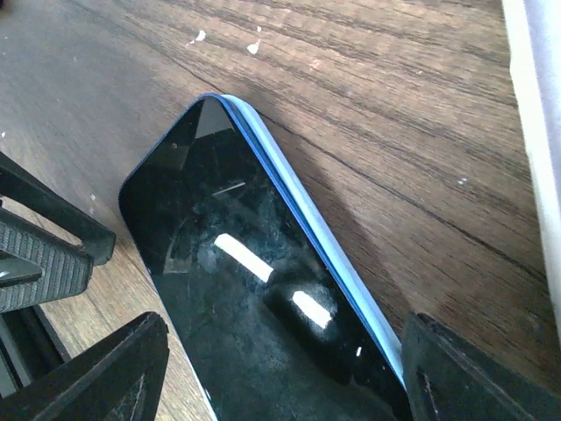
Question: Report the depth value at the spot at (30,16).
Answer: The spot at (30,16) sits 252 millimetres from the camera.

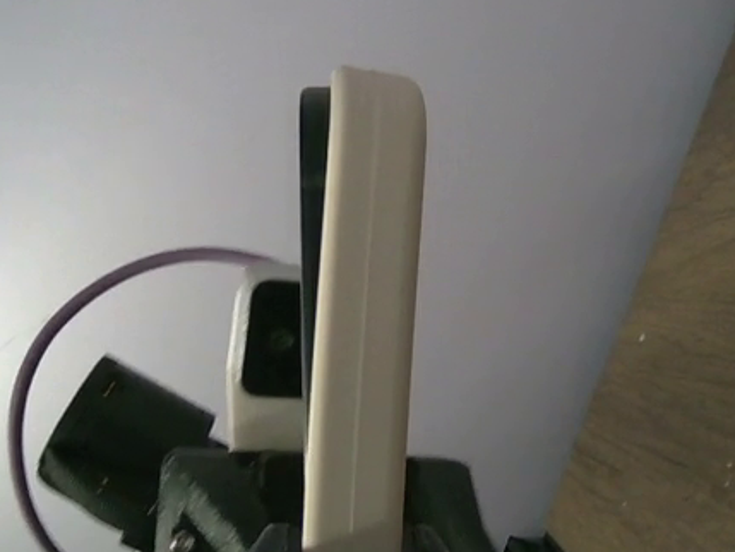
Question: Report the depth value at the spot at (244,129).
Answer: The spot at (244,129) sits 707 millimetres from the camera.

